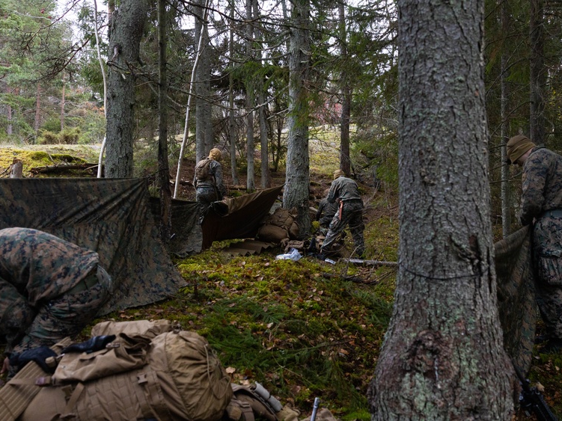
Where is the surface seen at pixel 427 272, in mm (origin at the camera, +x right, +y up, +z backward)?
(879, -374, -2697)

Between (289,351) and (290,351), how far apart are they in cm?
2

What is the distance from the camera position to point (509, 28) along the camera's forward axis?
6215 mm

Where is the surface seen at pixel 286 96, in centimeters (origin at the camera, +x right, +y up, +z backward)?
(11, 234, -902)

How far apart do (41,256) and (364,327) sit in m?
3.74

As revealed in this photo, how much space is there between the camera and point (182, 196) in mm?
14578

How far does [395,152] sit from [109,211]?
13.7ft

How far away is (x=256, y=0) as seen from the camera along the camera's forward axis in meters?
13.8

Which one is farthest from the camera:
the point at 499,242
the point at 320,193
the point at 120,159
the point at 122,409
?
the point at 320,193

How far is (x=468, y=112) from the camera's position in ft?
8.75

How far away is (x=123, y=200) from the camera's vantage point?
5430 millimetres

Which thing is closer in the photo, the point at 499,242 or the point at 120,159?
the point at 499,242

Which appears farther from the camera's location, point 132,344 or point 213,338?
point 213,338

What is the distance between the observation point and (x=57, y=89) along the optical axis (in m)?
27.8

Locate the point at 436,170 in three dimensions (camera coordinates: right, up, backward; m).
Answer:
(0.92, 0.24, -2.66)

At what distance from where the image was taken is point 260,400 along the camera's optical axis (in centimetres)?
325

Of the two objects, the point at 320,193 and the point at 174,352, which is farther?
the point at 320,193

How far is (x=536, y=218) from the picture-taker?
198 inches

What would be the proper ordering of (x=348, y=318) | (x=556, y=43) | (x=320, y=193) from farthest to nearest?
(x=320, y=193), (x=556, y=43), (x=348, y=318)

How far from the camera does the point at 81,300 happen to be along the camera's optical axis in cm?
318

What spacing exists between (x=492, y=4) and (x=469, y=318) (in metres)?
4.94

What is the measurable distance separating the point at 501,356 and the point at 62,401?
2613 millimetres

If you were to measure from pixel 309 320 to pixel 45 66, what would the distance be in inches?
846
